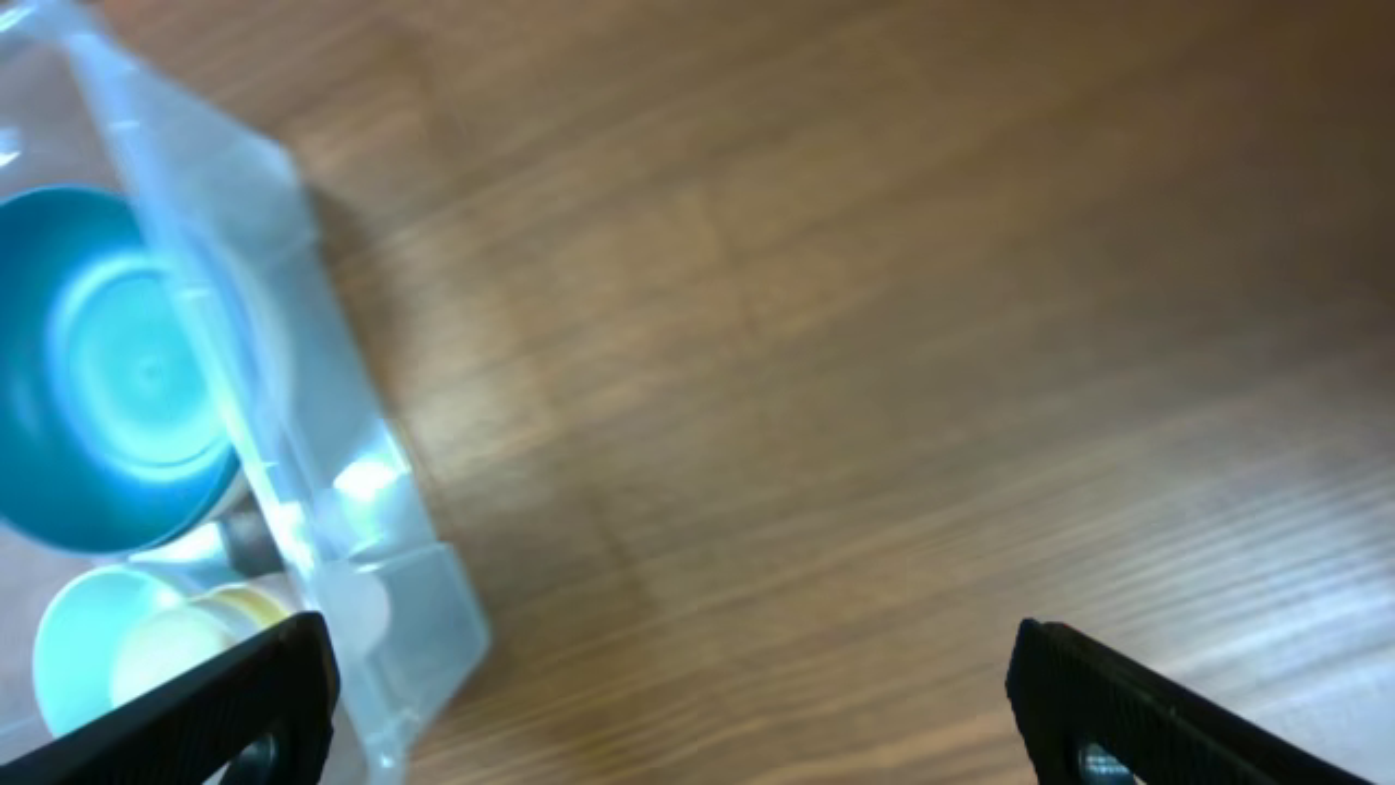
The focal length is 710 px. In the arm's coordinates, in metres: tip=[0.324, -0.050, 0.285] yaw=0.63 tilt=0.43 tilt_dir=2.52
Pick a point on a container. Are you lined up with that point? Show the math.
Container: pixel (70, 66)
Spot straight below the gripper: (770, 443)
Error right in the picture ≈ -0.329 m
Error up in the picture ≈ 0.180 m
Picture right, in the arm's axes = (cos(yaw), sin(yaw)) = (cos(0.63), sin(0.63)) = (0.808, 0.589)
Picture up, in the arm's axes = (-sin(yaw), cos(yaw)) = (-0.589, 0.808)
Move = error right · picture right + error up · picture up = -0.329 · (0.808, 0.589) + 0.180 · (-0.589, 0.808) = (-0.372, -0.048) m
Goal = tip + move = (0.324, -0.050) + (-0.372, -0.048) = (-0.048, -0.098) m
Distance to move = √((-0.372)² + (-0.048)²) = 0.375 m
Lined up (within 0.02 m)? 0.375 ≥ 0.02, so no
